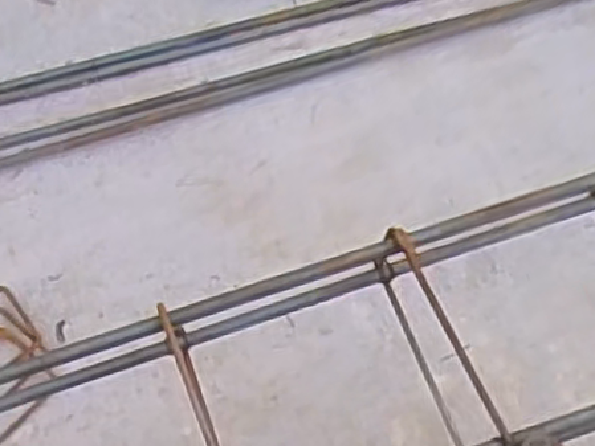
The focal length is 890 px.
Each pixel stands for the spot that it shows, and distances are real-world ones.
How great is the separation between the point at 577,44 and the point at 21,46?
527 millimetres

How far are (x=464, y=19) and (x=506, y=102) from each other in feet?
0.302

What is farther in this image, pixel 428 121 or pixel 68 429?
pixel 428 121

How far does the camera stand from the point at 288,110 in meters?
0.837

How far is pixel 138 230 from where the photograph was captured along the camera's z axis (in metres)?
0.778

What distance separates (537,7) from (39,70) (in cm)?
48.0

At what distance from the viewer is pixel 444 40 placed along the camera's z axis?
89.2cm

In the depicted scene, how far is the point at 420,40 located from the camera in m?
0.884

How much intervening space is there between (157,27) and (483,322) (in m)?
0.404

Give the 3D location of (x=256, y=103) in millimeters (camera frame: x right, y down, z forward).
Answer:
(-40, -110, 838)

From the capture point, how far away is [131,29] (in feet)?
2.815

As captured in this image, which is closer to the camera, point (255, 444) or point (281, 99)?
point (255, 444)

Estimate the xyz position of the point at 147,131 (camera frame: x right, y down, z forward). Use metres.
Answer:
(-0.138, -0.085, 0.821)

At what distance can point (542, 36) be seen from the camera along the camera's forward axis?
3.006ft

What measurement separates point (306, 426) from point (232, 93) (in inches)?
12.43

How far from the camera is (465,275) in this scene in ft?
2.632

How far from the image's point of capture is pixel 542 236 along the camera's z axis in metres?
0.807

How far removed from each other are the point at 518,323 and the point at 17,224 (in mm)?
439

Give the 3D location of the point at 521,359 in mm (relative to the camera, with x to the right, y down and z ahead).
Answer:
(185, 116, 797)

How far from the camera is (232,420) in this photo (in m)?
0.716

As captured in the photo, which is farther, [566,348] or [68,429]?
[566,348]
